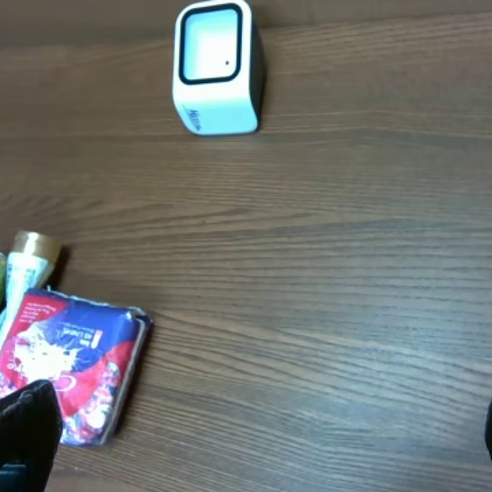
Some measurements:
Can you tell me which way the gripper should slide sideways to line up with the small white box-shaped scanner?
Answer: Left
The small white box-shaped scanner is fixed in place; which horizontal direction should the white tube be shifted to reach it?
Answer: Right
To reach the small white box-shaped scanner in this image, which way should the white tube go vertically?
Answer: Up
